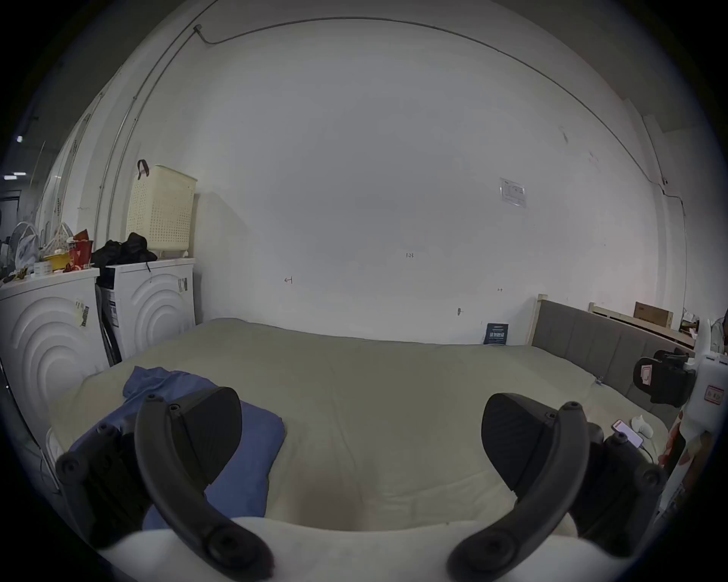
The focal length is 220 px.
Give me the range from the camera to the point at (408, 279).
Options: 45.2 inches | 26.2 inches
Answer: 45.2 inches
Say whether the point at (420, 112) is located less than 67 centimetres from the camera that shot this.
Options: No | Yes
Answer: No
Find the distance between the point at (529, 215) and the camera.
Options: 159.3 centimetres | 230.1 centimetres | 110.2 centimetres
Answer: 110.2 centimetres
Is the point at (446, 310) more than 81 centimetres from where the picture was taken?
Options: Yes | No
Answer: Yes
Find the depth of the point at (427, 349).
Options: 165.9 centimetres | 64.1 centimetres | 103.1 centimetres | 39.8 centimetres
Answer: 103.1 centimetres
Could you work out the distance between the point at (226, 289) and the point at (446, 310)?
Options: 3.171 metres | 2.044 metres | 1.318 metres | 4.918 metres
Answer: 1.318 metres
